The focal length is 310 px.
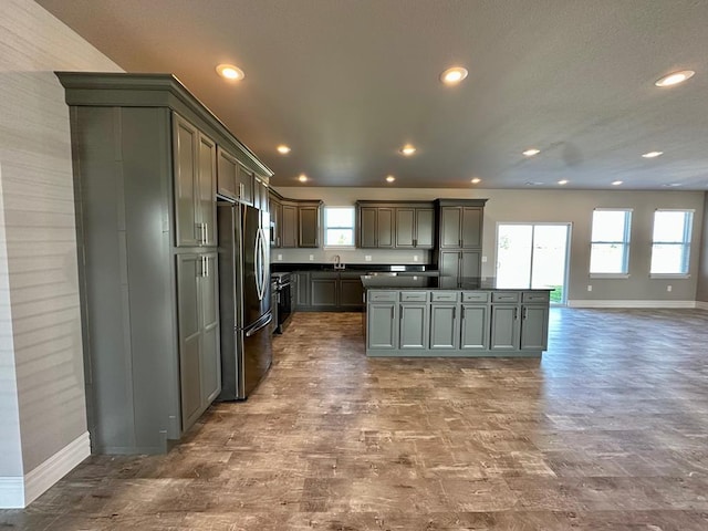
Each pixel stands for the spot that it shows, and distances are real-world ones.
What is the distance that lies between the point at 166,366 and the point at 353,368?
79.4 inches

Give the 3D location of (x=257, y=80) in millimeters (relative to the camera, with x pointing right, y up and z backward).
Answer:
(-743, 1423, -2400)

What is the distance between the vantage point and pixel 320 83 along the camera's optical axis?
2441mm

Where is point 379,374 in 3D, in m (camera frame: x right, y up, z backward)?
(0.28, -1.18, -3.38)

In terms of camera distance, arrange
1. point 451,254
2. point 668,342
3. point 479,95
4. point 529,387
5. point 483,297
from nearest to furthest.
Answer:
point 479,95
point 529,387
point 483,297
point 668,342
point 451,254

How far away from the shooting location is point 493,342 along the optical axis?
154 inches

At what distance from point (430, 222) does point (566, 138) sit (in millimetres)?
3167

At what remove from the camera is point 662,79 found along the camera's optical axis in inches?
91.7

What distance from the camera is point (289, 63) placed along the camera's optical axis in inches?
85.4

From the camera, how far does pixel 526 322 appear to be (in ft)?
12.8

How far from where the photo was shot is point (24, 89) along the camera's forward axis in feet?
5.35

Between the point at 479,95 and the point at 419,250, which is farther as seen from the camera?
the point at 419,250

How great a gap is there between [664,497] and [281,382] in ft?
9.36

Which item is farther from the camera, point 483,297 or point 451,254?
point 451,254

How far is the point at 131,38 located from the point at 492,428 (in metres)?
3.62

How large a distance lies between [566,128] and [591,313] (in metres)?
4.84

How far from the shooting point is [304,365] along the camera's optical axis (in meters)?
3.61

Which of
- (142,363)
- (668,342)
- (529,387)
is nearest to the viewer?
(142,363)

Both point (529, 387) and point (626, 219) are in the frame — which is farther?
point (626, 219)

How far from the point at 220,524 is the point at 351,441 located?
0.92m

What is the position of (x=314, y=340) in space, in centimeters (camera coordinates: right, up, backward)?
(-58, -110, -459)

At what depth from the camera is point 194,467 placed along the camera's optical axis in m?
1.96

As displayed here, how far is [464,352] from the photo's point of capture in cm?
393
